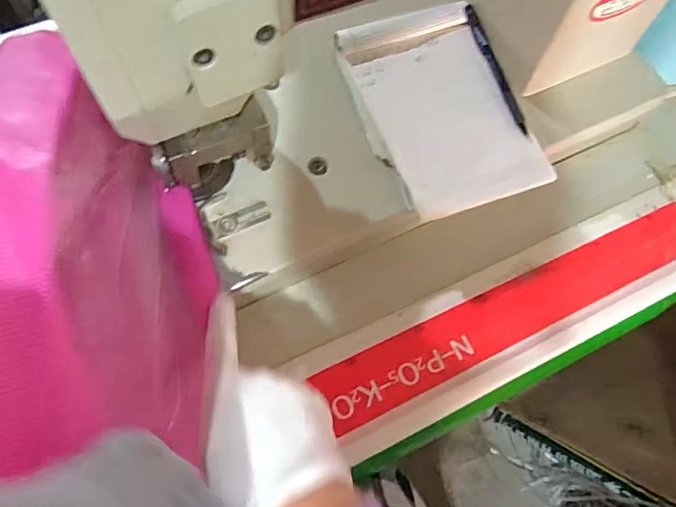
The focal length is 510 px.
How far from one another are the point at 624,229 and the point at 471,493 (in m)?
0.73

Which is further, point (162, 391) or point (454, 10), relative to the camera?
point (454, 10)

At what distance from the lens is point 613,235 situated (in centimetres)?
47.2

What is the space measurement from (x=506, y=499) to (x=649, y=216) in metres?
0.73

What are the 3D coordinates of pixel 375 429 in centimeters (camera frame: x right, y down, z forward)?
(2.8, 13.8, 40.2)

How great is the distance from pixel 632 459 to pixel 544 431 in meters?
0.16

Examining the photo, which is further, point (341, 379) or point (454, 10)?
point (454, 10)

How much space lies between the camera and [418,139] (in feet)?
1.42

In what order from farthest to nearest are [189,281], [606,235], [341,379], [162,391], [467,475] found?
1. [467,475]
2. [606,235]
3. [341,379]
4. [189,281]
5. [162,391]

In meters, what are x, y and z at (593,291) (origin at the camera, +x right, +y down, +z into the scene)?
(0.222, 0.033, 0.453)

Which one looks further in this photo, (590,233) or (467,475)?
(467,475)

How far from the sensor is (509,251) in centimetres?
46.2

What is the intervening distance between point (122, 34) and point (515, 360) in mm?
370

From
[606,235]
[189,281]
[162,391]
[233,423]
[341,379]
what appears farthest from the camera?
[606,235]

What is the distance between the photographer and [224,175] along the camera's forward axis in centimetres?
42.1

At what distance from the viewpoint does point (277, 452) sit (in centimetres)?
27.1

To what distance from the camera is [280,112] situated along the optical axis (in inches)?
17.50

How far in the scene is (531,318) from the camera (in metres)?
0.43

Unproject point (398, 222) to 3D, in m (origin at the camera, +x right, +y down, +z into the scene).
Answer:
(0.048, -0.026, 0.419)

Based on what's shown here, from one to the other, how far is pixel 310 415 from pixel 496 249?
24.5 cm

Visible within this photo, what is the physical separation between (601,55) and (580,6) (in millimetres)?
90

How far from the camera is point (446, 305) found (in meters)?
0.44

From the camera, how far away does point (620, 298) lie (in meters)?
0.46
